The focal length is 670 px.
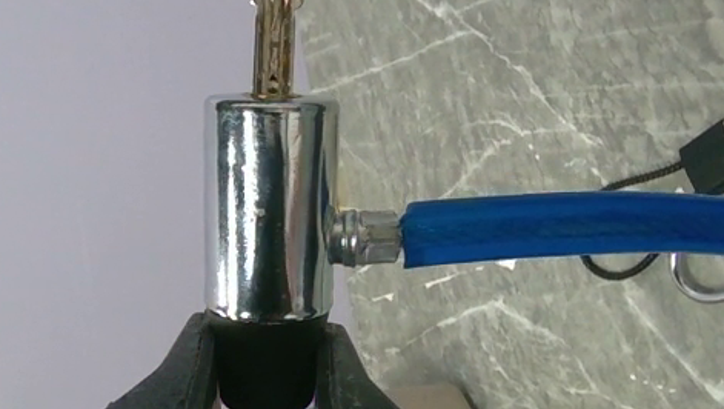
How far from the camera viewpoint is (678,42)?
0.419 m

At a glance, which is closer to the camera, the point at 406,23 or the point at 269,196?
the point at 269,196

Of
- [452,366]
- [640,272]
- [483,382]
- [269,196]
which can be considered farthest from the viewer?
[452,366]

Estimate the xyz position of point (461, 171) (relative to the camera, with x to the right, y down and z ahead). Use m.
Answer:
(0.087, -0.028, 0.604)

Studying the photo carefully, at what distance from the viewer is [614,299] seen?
0.468m

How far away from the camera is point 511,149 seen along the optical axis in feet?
1.798

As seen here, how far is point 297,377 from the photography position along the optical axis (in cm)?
11.8

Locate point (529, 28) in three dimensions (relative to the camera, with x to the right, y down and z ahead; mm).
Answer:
(125, -132, 524)

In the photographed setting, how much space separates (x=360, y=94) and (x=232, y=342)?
64.7cm

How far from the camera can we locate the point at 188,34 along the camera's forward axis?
0.795 meters

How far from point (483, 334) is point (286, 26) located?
0.504 m

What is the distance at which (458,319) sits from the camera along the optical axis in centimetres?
61.9

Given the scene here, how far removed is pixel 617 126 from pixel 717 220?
1.150 ft

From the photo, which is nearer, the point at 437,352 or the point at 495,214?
the point at 495,214

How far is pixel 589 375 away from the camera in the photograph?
1.602 ft

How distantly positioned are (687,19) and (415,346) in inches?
15.67

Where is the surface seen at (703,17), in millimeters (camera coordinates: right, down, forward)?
(195, -106, 405)

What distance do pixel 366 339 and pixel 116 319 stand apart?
11.18 inches

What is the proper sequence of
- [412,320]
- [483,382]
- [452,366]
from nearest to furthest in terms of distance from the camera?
1. [483,382]
2. [452,366]
3. [412,320]

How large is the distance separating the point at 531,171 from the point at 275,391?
1.454 ft

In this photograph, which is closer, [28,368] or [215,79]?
[28,368]

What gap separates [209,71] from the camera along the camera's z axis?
795 mm

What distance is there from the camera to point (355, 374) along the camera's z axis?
10.8 cm
